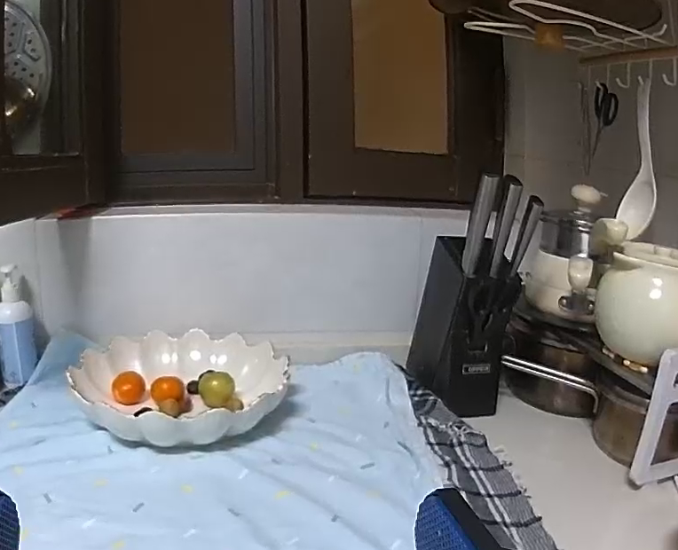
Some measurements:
1. Work out how far the green fruit seen at (216, 388) is from the point at (149, 109).
Close to 50 cm.
2. What distance is there between the point at (339, 142) and the point at (588, 121)?
Looks like 41 cm.
3. Let me know the depth of the green fruit seen at (216, 388).
About 67 cm.
4. How long would a straight line from the point at (35, 270) to the point at (8, 438) be?
Straight line: 29 cm.
